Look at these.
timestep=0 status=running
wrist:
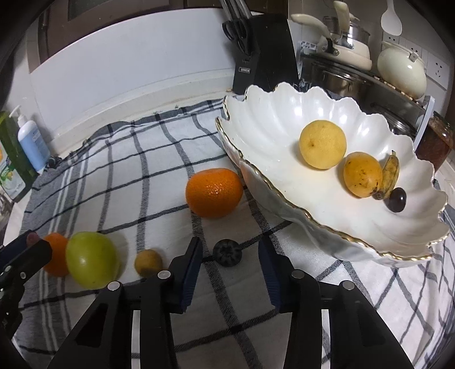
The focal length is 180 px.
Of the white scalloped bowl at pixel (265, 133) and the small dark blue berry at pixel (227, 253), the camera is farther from the white scalloped bowl.
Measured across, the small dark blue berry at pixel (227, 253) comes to 0.02 metres.
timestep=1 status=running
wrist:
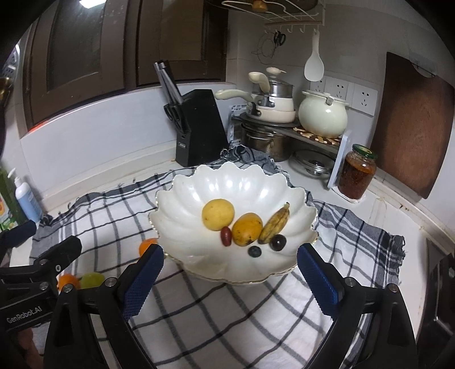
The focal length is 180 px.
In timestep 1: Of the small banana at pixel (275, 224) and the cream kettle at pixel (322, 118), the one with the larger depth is the cream kettle.
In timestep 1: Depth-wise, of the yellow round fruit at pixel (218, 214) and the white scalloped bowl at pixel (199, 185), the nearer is the yellow round fruit.
